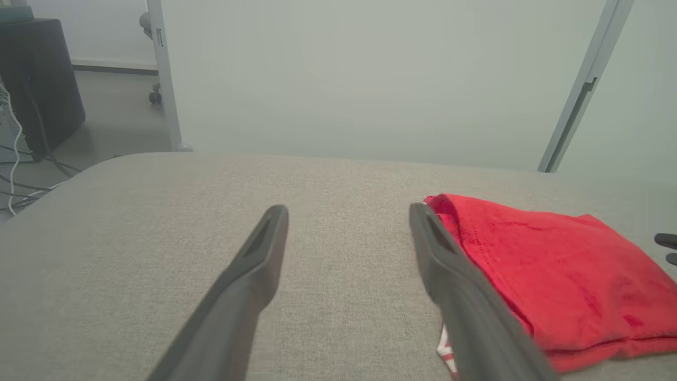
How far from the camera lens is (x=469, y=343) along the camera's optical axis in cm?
6.3

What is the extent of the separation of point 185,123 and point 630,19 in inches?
43.85

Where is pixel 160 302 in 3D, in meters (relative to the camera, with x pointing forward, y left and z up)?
(0.227, 0.130, -0.082)

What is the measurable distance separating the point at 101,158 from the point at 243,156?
127.1cm

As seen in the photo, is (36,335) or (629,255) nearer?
(36,335)

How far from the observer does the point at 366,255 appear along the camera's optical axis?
281 millimetres

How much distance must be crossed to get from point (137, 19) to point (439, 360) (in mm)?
3097

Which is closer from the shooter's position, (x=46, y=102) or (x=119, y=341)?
(x=119, y=341)

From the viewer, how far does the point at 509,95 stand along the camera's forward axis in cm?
74.9

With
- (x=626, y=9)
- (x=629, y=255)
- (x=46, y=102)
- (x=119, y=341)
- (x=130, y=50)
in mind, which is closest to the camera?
(x=119, y=341)

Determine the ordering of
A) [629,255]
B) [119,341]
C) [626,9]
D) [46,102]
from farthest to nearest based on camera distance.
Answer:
[46,102] → [626,9] → [629,255] → [119,341]

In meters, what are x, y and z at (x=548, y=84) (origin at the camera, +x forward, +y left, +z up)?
(0.731, -0.531, 0.268)

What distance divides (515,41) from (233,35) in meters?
0.648

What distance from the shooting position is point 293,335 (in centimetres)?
21.0

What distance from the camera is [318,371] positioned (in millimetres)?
191

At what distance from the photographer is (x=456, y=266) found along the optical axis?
0.077m

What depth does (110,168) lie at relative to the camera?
416mm

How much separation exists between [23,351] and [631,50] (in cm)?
113.8

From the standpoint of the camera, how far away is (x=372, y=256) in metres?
0.280

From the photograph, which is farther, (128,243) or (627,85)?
(627,85)

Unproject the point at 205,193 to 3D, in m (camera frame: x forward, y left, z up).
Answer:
(0.362, 0.154, -0.003)

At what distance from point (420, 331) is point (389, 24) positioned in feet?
2.166

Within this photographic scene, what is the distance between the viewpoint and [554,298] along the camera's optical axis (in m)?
0.208
